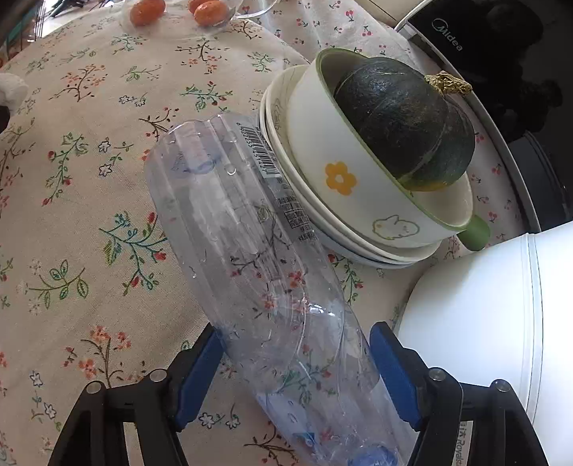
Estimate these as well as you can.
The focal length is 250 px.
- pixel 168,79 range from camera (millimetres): 143
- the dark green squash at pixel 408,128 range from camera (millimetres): 100
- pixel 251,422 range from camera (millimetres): 96
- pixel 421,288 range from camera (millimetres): 172
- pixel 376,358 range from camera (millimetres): 88
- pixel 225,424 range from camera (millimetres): 91
